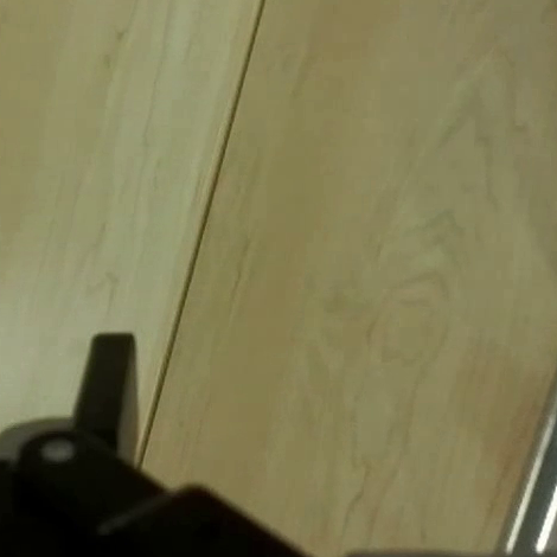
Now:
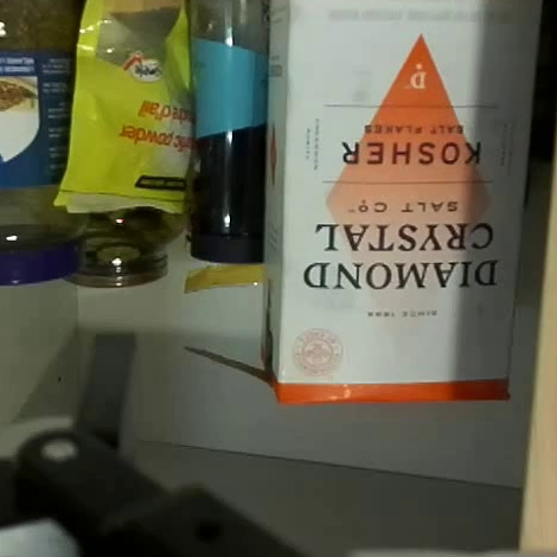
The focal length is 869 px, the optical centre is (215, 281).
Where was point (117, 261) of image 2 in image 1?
hidden
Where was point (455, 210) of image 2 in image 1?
out of view
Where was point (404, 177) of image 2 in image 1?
out of view
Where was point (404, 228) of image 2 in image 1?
out of view
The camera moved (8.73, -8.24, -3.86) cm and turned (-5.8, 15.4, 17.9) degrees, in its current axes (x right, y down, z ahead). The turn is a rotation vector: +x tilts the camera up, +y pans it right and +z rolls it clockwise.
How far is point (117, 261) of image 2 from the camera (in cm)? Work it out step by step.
Match in image 1: hidden, so can't triangulate
Depth ≈ 64.7 cm
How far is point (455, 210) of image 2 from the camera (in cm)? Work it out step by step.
Match in image 1: out of view, so can't triangulate
Depth ≈ 44.5 cm
